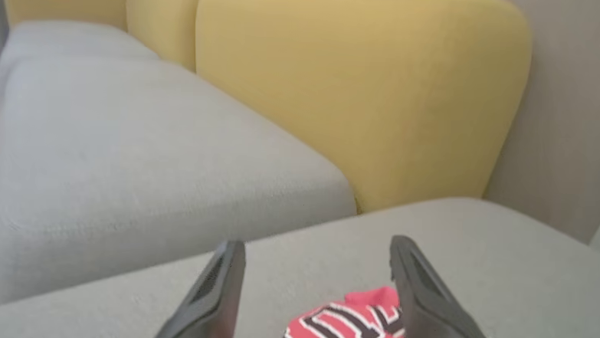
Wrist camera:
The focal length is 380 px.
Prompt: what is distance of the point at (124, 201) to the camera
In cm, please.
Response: 52

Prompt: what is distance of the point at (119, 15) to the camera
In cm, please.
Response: 247

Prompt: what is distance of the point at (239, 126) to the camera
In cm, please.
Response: 83

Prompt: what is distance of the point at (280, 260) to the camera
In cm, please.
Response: 38

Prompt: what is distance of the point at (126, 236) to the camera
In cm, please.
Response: 50

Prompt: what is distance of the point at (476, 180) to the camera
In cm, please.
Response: 80

